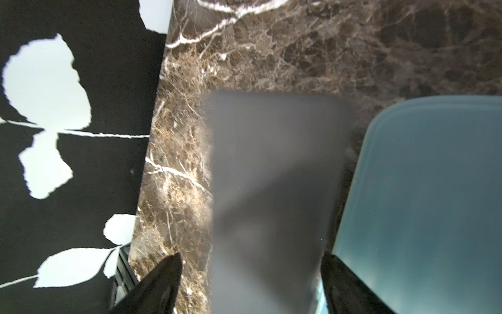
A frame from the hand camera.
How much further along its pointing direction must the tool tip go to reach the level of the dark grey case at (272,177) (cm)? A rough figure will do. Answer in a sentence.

For the fingertips to be even with the dark grey case at (272,177), the arm must advance 6 centimeters.

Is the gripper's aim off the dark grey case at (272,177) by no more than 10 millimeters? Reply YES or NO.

NO

